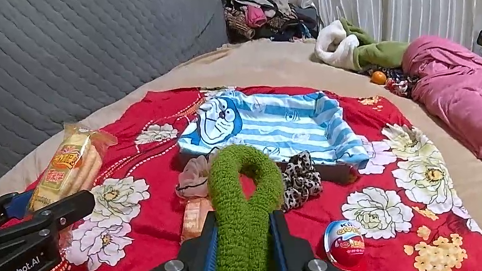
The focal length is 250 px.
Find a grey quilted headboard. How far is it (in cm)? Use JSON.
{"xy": [46, 40], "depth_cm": 54.2}
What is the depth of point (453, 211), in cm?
29.1
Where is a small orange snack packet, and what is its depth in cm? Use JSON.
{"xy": [194, 215], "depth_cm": 31.2}
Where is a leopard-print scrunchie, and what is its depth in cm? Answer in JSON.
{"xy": [300, 181], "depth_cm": 34.3}
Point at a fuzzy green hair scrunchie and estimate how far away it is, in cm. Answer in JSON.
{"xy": [243, 215], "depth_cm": 10.8}
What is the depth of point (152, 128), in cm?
55.8
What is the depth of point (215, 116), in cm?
55.9
